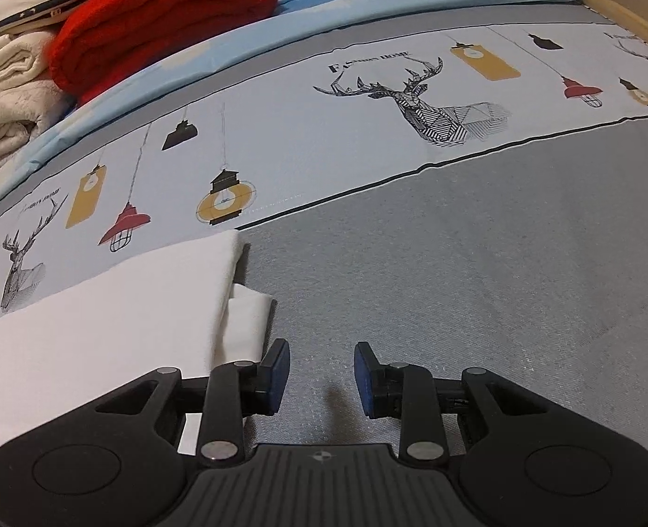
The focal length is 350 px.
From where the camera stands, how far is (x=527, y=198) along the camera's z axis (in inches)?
10.75

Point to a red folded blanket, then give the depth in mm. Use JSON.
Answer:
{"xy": [163, 13], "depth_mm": 583}

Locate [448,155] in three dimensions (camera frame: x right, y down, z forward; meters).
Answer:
(0.123, -0.107, 0.320)

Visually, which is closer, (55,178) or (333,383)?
(333,383)

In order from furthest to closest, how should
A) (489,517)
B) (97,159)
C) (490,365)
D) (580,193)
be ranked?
(97,159) → (580,193) → (490,365) → (489,517)

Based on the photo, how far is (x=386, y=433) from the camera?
0.199m

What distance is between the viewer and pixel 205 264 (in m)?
0.289

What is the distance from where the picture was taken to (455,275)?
0.821ft

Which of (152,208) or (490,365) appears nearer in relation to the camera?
(490,365)

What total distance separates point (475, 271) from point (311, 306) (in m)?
0.128

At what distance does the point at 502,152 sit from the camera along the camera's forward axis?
0.309 meters

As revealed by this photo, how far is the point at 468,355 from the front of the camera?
21.5 cm

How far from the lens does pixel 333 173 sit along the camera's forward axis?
338mm

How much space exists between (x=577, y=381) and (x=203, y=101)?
59.7cm

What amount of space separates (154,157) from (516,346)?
19.05 inches

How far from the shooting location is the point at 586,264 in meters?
0.226

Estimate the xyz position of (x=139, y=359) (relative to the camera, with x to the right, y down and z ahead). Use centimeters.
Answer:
(-15.4, 8.0, 25.6)

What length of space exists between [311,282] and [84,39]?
0.814 m
